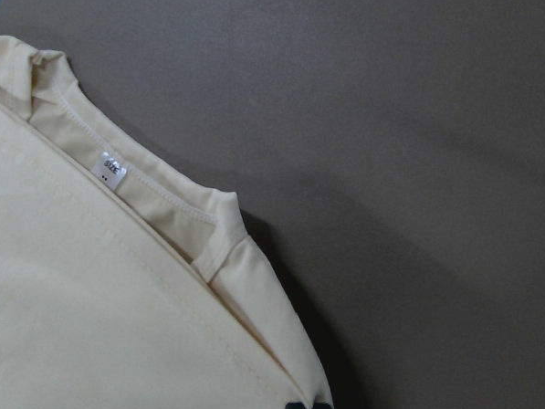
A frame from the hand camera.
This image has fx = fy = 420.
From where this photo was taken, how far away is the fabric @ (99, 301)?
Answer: Approx. 21.3 centimetres.
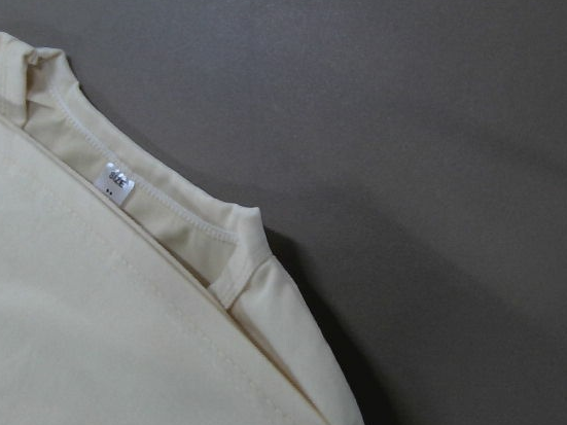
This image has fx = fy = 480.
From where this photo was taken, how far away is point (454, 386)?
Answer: Approx. 17.8 centimetres.
